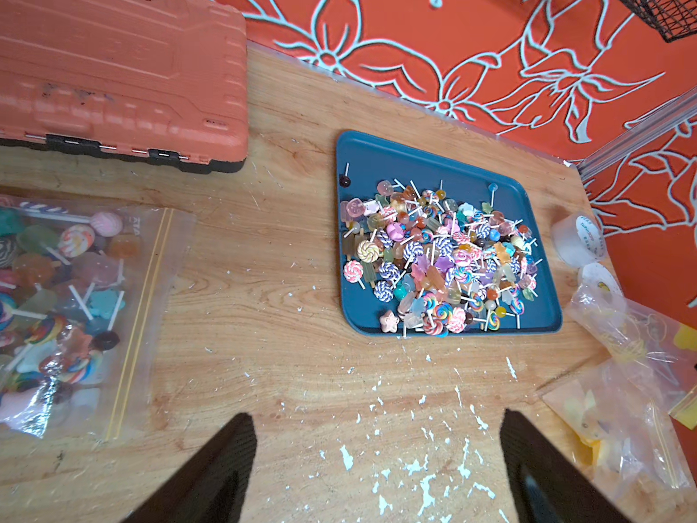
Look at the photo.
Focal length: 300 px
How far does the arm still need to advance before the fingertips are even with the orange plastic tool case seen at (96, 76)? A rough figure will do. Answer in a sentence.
The orange plastic tool case seen at (96, 76) lies ahead of the gripper tips, along the gripper axis, by 23 cm.
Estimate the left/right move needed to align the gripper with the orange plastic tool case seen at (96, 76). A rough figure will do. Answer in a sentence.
In the left-right direction, the orange plastic tool case seen at (96, 76) is displaced from the claw by 24 cm to the left.
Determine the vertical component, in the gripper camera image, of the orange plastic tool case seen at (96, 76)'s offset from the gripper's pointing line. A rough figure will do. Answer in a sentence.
In the gripper's frame, the orange plastic tool case seen at (96, 76) sits relative to its pointing line, up or down, at 10 cm up.
